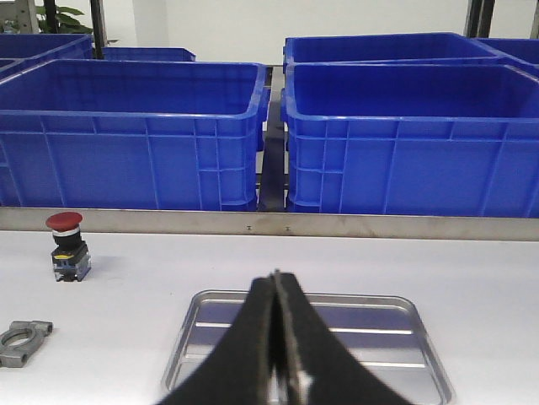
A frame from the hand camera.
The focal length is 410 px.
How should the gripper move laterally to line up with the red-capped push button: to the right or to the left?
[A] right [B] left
B

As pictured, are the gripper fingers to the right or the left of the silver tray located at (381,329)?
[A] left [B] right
A

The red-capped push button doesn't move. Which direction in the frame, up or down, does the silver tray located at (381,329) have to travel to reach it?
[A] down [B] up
B

